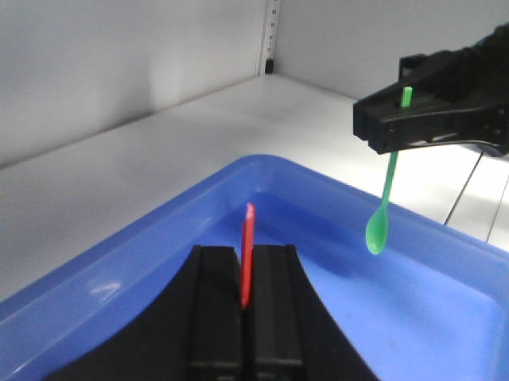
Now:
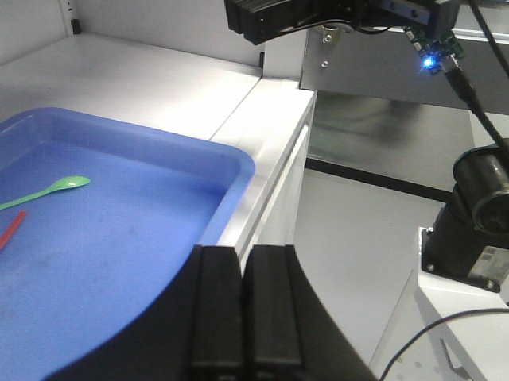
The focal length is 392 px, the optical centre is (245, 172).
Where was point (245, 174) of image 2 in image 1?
out of view
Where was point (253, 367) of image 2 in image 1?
on the gripper
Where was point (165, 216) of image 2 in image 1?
[427, 331]
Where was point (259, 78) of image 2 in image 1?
[481, 154]
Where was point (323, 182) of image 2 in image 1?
hidden
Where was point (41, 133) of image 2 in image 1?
[259, 182]
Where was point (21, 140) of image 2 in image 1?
[242, 187]
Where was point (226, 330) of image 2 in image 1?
on the gripper
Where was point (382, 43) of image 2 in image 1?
out of view
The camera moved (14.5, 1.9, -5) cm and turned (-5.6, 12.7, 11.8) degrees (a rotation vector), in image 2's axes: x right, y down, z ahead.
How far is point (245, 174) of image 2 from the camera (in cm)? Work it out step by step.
In image 1: out of view, so can't triangulate
Depth by eye ~ 34.5 cm
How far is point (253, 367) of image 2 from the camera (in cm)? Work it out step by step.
In image 1: it moves with the camera, so can't triangulate
Depth by eye ~ 7.2 cm
